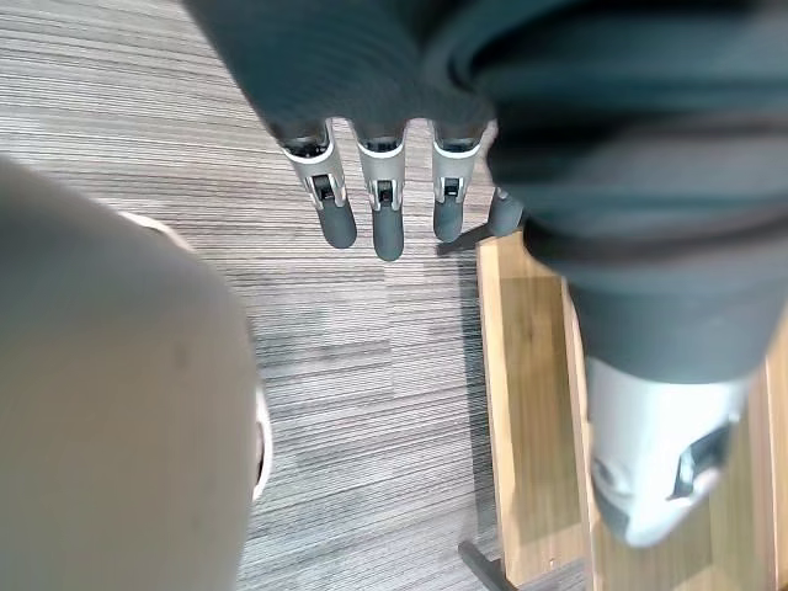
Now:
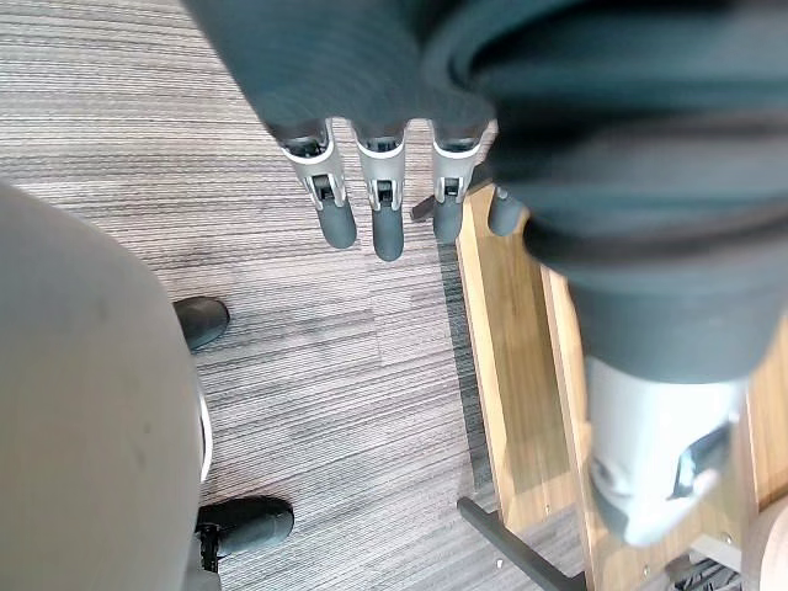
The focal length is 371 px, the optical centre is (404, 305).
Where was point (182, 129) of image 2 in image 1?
[228, 157]
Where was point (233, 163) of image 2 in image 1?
[272, 191]
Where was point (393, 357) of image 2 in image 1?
[406, 390]
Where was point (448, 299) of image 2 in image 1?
[466, 335]
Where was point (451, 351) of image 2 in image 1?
[464, 388]
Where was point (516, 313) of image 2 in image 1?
[533, 357]
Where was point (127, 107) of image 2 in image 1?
[178, 133]
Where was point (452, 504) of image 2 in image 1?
[453, 547]
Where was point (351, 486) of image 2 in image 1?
[352, 520]
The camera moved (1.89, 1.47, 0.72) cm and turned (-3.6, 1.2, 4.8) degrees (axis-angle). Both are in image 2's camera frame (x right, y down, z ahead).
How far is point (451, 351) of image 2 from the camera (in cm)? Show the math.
In image 1: (464, 388)
Lens distortion: small
With the camera's turn undone = (464, 388) rotated by (3.6, -1.2, -4.8) degrees = (461, 359)
Shift in x = 461 - 451 = 10 px
Pixels from centre = 461 - 404 = 57 px
Depth = (focal length × move right - pixels from centre × move ahead) / shift = (371 × 1.89 - 57 × 0.72) / 10 = (701.19 - 41.04) / 10 = 660.15 / 10 = 66.0 cm
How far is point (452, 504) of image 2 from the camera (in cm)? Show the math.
In image 1: (453, 547)
Lens distortion: small
With the camera's turn undone = (453, 547) rotated by (3.6, -1.2, -4.8) degrees = (462, 510)
Shift in x = 462 - 452 = 10 px
Pixels from centre = 462 - 404 = 58 px
Depth = (focal length × move right - pixels from centre × move ahead) / shift = (371 × 1.89 - 58 × 0.72) / 10 = (701.19 - 41.76) / 10 = 659.43 / 10 = 65.9 cm
